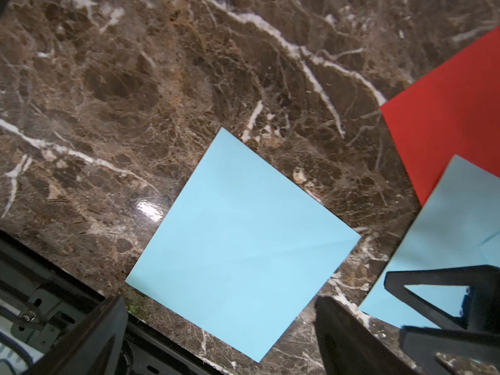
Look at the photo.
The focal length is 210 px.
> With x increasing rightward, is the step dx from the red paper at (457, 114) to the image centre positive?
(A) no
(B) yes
A
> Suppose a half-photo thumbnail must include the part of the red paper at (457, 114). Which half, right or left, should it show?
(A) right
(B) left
A
